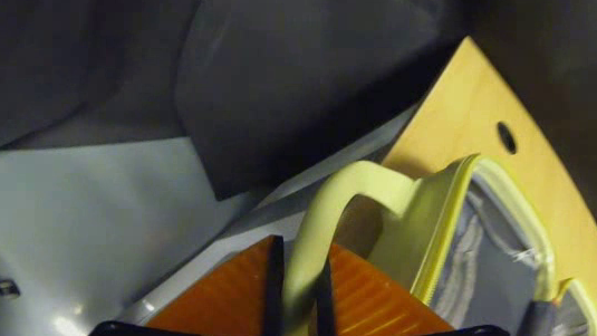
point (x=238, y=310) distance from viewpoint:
9.8cm
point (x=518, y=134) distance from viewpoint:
51.0cm
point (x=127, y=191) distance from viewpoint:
85.0cm
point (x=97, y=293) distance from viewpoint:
75.6cm
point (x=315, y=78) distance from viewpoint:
64.6cm
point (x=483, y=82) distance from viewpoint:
50.0cm
